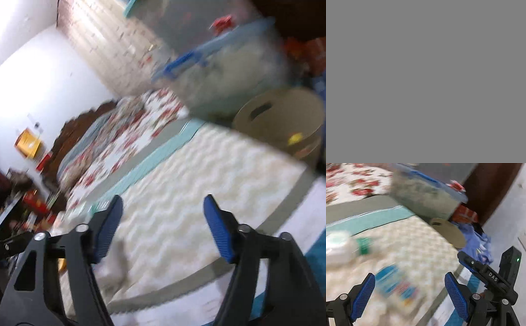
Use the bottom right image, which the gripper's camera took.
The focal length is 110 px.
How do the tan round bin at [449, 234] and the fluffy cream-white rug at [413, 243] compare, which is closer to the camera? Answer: The fluffy cream-white rug
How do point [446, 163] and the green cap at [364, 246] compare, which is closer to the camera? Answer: The green cap at [364, 246]
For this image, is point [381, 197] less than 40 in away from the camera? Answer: Yes
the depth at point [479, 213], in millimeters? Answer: 1247 mm
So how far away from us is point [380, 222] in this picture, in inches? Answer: 14.0 in
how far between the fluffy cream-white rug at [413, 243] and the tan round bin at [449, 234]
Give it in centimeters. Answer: 34.3 cm
